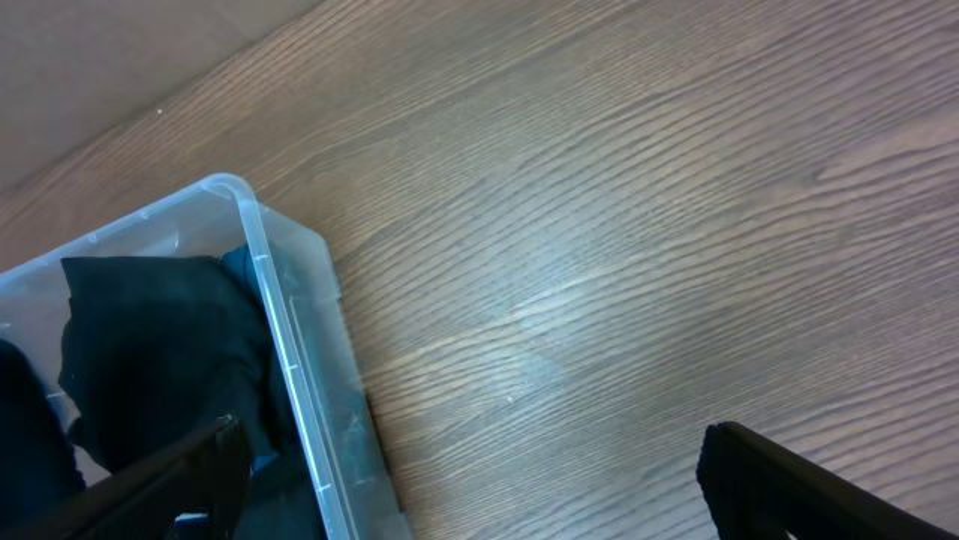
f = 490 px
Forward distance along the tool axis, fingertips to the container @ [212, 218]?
30 cm.
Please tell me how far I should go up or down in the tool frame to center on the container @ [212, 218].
5 cm down.
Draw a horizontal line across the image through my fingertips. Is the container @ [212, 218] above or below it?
Above.
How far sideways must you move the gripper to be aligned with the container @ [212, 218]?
21 cm to the left.
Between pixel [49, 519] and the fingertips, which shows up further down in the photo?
Pixel [49, 519].
